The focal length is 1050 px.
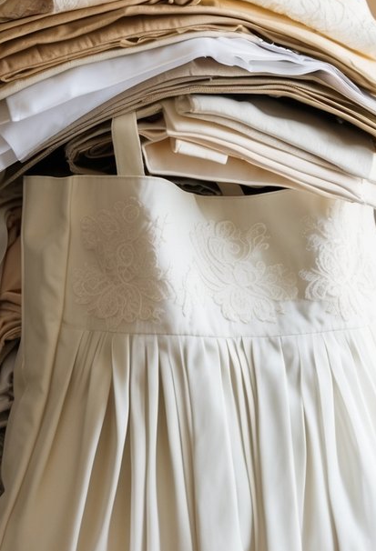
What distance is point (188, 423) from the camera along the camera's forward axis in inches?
49.2

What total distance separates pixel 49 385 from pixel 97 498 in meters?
0.14

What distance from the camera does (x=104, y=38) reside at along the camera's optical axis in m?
1.21

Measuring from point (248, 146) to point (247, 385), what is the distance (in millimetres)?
286

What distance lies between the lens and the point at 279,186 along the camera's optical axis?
140 centimetres

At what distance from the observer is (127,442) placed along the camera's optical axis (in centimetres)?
125

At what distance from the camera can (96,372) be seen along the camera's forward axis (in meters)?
1.25

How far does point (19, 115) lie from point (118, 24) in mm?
160

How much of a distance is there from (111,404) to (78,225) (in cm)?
21

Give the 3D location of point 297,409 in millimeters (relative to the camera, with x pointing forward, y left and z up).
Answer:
(1295, -132, -161)

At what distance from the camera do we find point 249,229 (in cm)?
130

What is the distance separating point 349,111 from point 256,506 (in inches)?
19.5

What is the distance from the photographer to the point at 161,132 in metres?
1.26

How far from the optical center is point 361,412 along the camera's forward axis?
1.34 metres

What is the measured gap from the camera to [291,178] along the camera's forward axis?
1.28 metres

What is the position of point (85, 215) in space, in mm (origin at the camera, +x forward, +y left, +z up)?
(1258, 123, 72)

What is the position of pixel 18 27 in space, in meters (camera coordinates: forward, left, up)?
(1.20, 0.20, 0.29)

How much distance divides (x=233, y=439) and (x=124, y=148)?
0.37 metres
